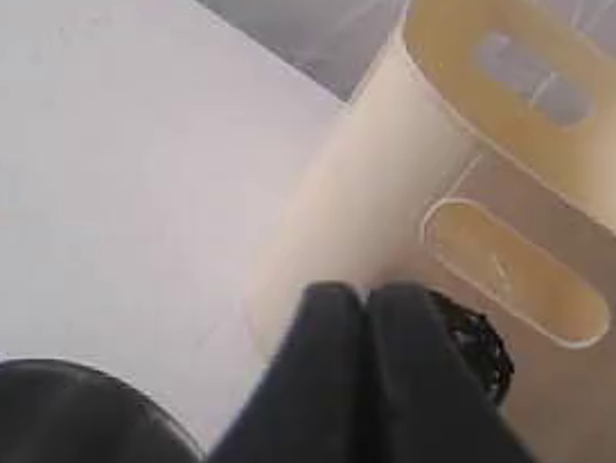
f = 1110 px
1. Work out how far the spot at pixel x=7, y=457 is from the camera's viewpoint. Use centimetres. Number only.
31.0
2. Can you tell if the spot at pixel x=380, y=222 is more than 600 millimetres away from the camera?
Nope
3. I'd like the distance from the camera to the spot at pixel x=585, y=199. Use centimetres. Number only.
62.2
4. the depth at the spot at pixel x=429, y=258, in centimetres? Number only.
44.2
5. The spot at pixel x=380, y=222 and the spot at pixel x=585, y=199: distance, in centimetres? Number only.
22.0
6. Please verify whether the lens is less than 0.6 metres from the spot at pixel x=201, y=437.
Yep
